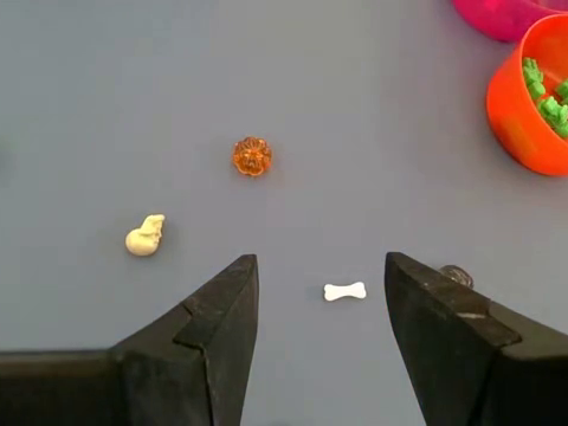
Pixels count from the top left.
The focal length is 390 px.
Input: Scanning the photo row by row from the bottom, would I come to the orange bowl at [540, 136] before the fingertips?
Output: no
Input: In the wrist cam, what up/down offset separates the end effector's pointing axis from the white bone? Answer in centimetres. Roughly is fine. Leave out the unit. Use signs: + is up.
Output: -7
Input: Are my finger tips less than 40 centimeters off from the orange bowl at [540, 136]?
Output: yes
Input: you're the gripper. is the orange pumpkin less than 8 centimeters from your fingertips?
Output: no
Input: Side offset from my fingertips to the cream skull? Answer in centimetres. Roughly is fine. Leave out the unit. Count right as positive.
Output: -8
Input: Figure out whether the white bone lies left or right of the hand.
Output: right
